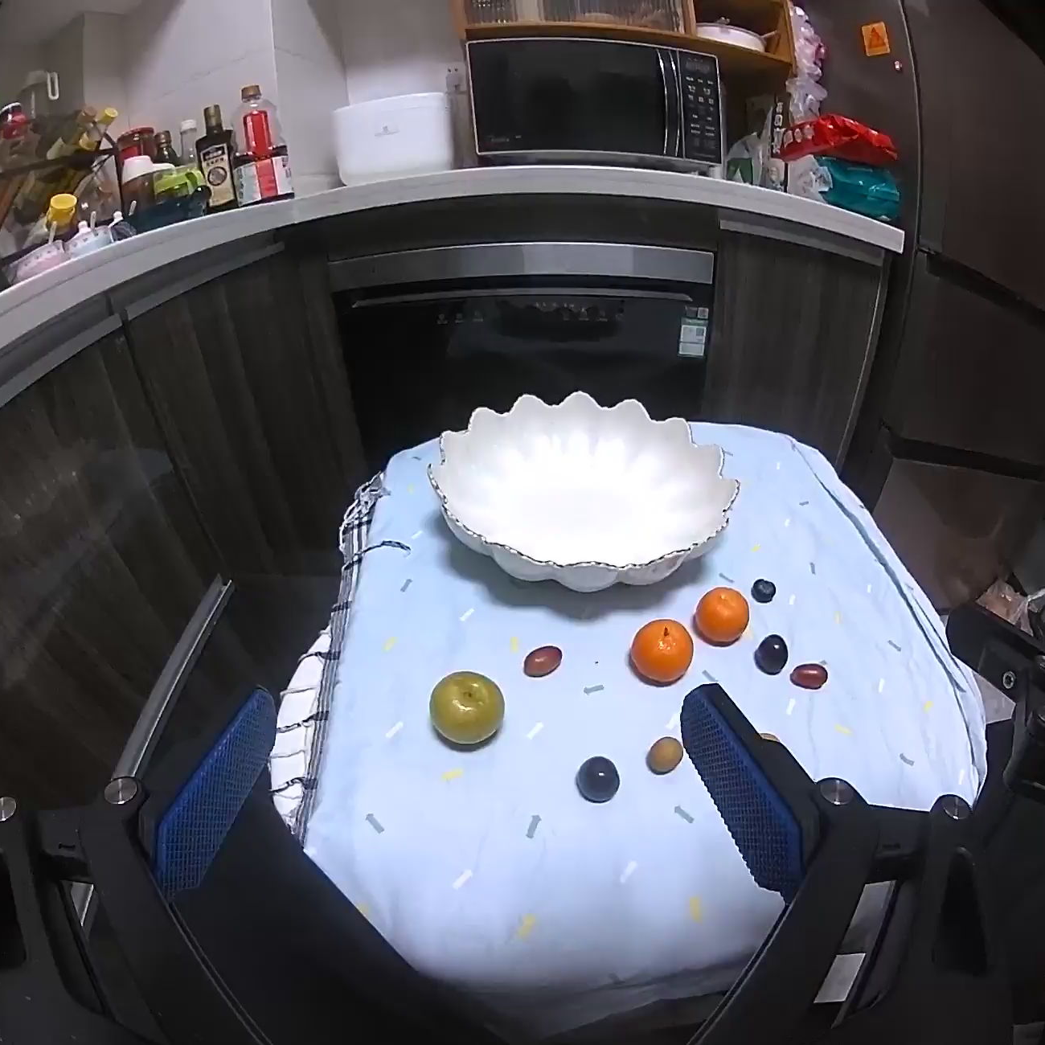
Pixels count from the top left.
> For a two-finger grasp, how wide is the green apple, in inches?
around 1.9 inches
> Of the light blue cloth and the white scalloped bowl, which one is farther from the camera?
the white scalloped bowl
